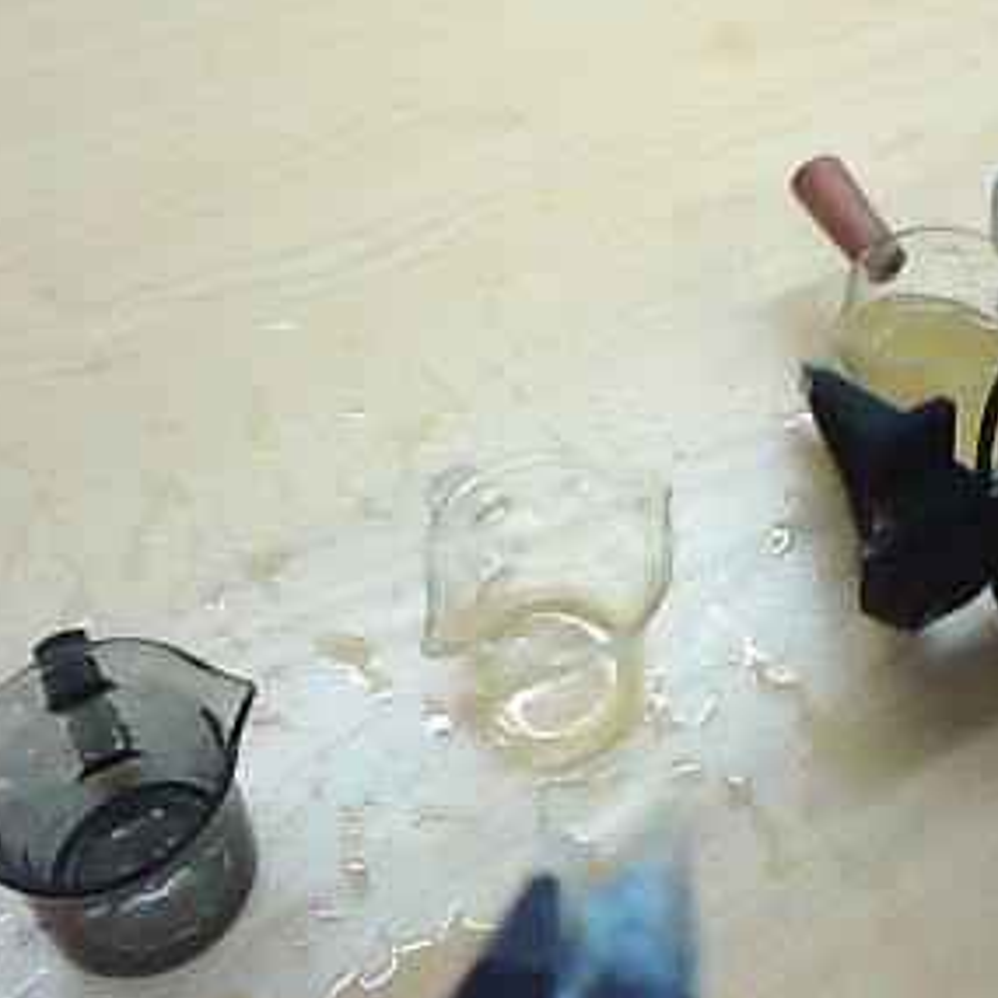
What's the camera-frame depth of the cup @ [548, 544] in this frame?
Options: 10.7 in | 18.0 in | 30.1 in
18.0 in
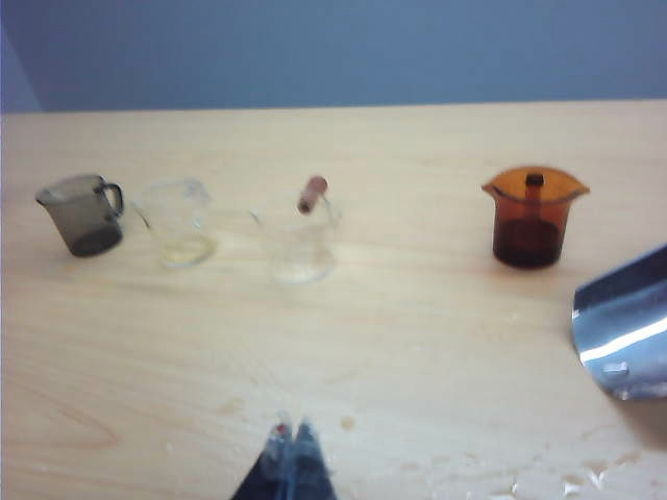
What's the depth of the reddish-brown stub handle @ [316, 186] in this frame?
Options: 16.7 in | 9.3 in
16.7 in
